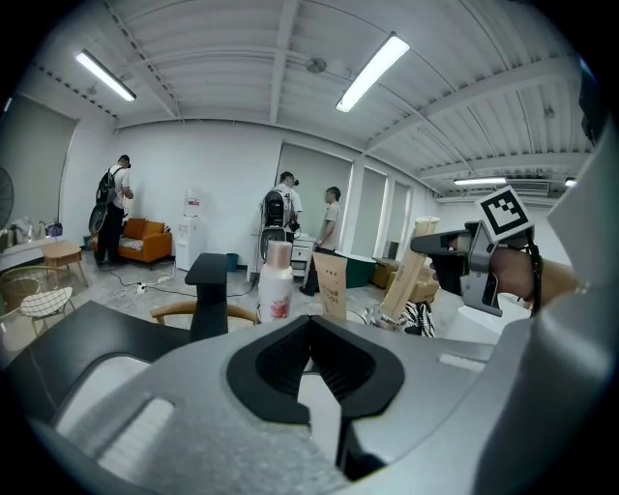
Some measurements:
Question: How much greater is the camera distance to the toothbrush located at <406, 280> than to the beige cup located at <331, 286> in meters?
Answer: 0.06 metres

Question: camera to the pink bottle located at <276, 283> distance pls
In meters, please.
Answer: 0.17 metres

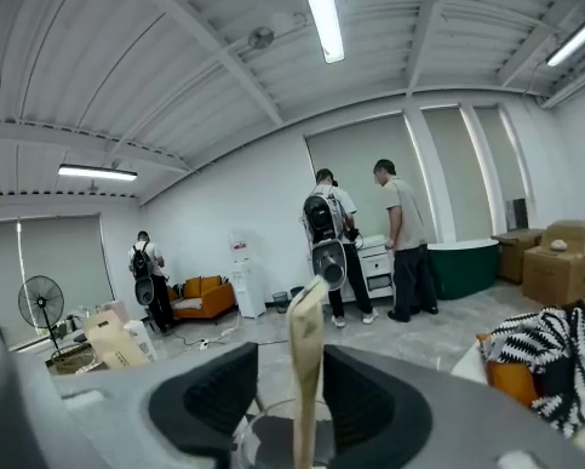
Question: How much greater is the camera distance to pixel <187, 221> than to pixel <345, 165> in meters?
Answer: 0.72 metres

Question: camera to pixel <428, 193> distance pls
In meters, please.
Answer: 2.33 metres

